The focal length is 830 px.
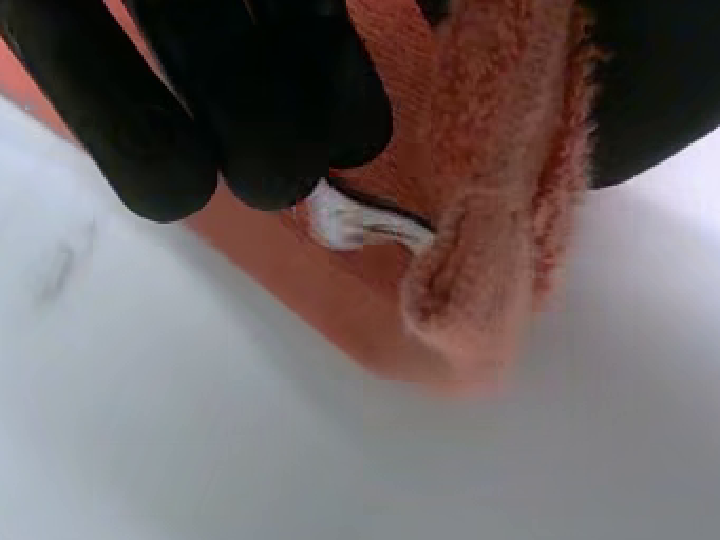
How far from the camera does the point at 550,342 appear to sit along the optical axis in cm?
20.7

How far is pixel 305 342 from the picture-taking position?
0.215 meters

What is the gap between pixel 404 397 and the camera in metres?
0.208

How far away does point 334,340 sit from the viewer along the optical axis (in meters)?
0.214

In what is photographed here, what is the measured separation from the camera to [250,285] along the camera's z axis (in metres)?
0.221
